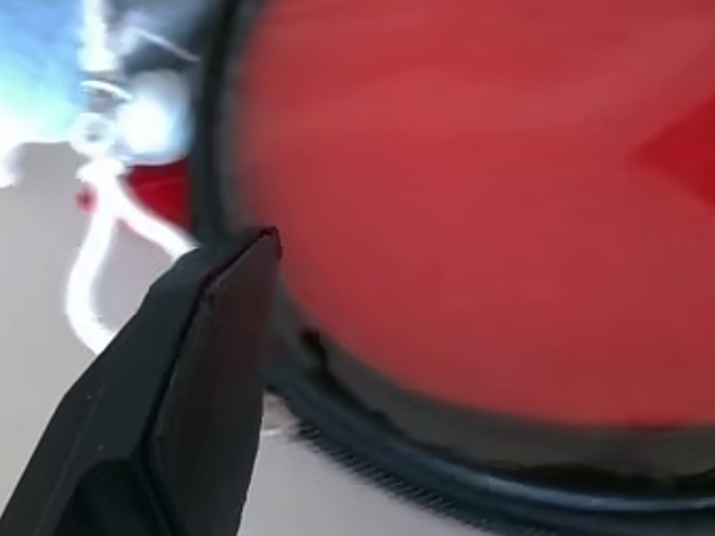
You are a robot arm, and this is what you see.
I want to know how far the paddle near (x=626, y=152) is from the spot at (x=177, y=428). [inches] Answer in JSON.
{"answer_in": 5}
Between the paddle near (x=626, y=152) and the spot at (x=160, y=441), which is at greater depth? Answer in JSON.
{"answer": "paddle near (x=626, y=152)"}
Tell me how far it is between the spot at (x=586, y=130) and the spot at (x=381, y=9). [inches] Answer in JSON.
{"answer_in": 2}
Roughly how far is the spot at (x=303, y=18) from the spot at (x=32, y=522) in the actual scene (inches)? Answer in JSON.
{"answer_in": 6}
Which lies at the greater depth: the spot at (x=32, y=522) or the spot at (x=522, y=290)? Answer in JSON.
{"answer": "spot at (x=522, y=290)"}
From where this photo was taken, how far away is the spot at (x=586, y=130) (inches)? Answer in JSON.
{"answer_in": 7}
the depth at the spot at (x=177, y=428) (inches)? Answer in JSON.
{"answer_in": 3}
